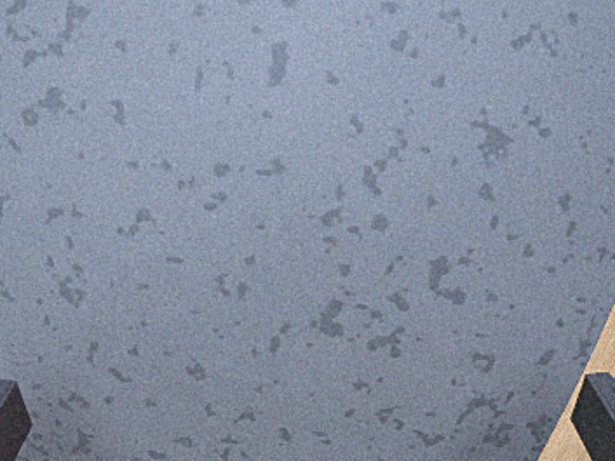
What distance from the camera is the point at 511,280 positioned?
11.0 cm

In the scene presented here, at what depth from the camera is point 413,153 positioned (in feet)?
0.33

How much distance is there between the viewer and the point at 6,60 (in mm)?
92

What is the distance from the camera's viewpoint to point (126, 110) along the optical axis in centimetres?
9.7

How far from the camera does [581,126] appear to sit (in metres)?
0.10

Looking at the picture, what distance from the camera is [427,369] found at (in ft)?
0.39

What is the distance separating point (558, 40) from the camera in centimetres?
9.2

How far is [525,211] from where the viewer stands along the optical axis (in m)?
0.10

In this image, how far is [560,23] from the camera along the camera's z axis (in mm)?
90
